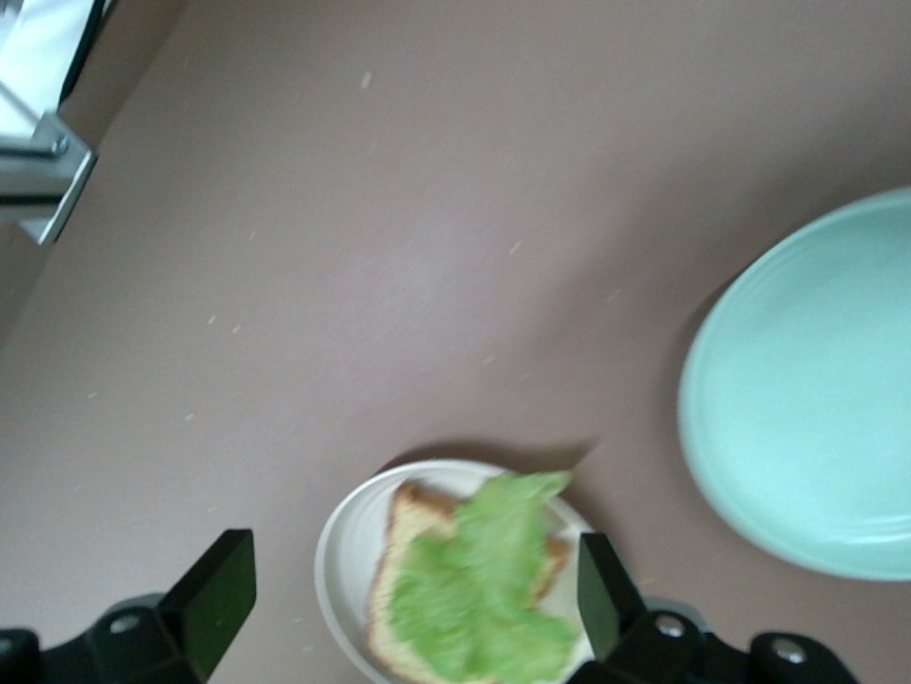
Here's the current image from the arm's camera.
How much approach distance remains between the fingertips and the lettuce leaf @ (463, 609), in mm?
approx. 152 millimetres

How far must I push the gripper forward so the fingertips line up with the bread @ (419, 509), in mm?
approx. 175 millimetres

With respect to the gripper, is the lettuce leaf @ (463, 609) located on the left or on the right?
right

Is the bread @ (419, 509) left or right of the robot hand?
left

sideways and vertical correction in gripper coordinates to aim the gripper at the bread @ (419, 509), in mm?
left 12 millimetres / down 64 millimetres

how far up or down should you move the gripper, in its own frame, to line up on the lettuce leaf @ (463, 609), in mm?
down 117 millimetres

